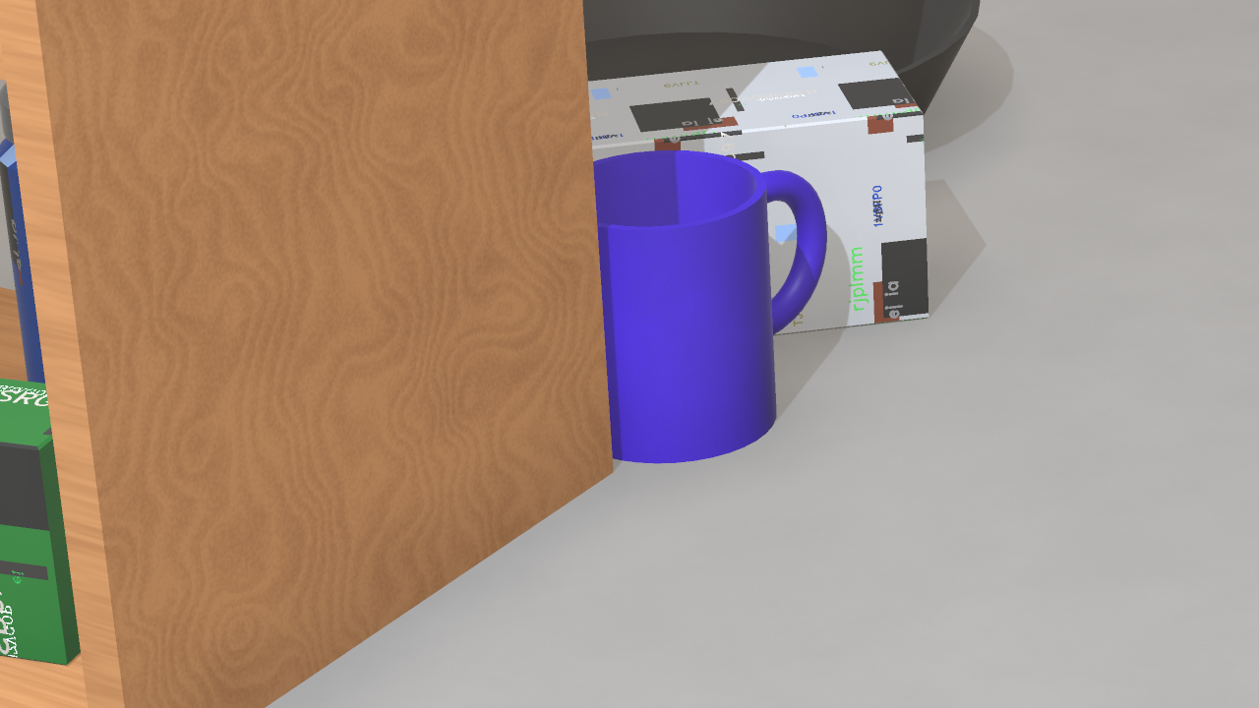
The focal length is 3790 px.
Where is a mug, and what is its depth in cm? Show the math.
Position in the image: (695, 298)
Edge pixels: (707, 153), (726, 452)
Apparent size = sqrt((726 - 707)**2 + (452 - 153)**2) = 300 px
True size ~ 9.7 cm
Distance from the camera = focal length * true size / apparent size = 3790 * 9.7 / 300 = 122.5 cm
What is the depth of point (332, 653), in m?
1.070
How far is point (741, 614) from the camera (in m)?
1.083
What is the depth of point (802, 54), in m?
1.507
